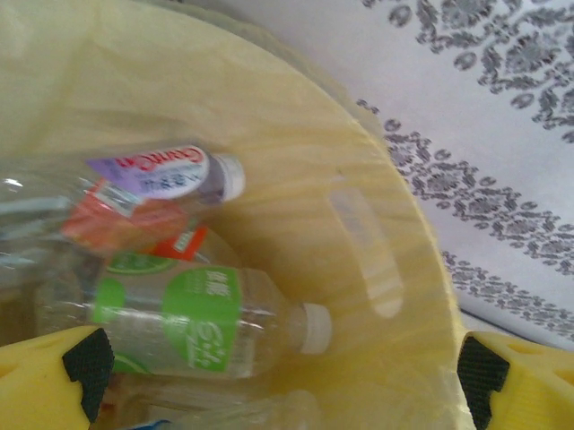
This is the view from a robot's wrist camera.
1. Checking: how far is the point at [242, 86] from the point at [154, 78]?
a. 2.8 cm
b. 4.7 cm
b
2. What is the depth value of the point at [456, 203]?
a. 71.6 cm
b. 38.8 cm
b
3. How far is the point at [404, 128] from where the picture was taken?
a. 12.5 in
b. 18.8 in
a
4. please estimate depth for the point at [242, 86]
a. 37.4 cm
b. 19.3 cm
b
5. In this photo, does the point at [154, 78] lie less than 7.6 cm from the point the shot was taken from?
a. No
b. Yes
a
